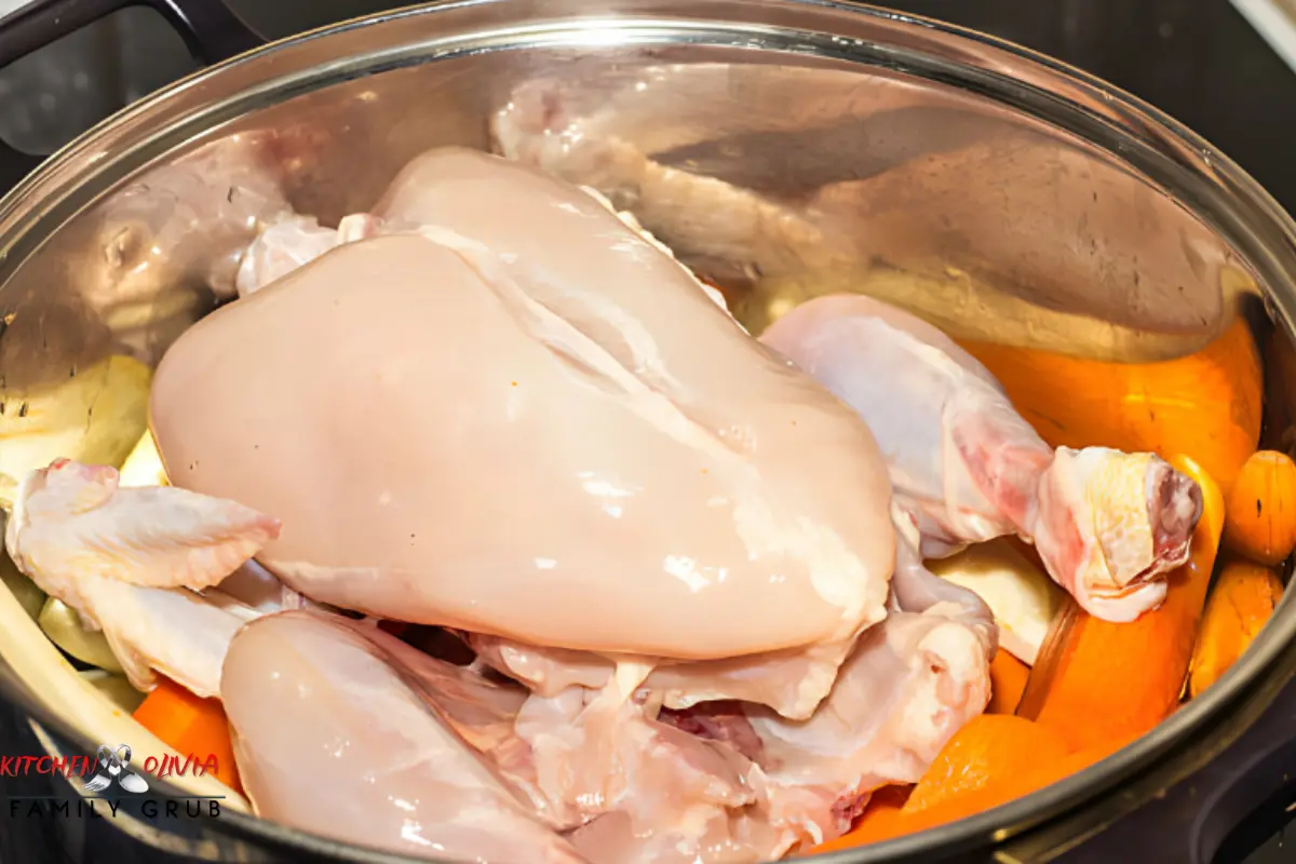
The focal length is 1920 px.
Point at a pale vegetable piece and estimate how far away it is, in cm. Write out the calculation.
Position in the image: (1006, 593)
Opposite edges: (964, 550), (1045, 632)
Size in pixels = √((1045 - 964)² + (632 - 550)²) = 115 px
Actual size ≈ 2.9 cm
Depth = focal length × actual size / size in pixels = 1920 × 2.9 / 115 = 48.4 cm
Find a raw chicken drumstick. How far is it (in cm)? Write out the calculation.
Position in the image: (994, 457)
Opposite edges: (780, 318), (1165, 585)
Size in pixels = √((1165 - 780)² + (585 - 318)²) = 469 px
Actual size ≈ 11.0 cm
Depth = focal length × actual size / size in pixels = 1920 × 11.0 / 469 = 45.0 cm
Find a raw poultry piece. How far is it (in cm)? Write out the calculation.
Position in the image: (530, 434)
Opposite edges: (183, 336), (893, 548)
Size in pixels = √((893 - 183)² + (548 - 336)²) = 741 px
Actual size ≈ 15.6 cm
Depth = focal length × actual size / size in pixels = 1920 × 15.6 / 741 = 40.4 cm
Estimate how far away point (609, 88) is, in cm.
51.9
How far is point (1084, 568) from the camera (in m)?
0.43
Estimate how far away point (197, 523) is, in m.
0.41
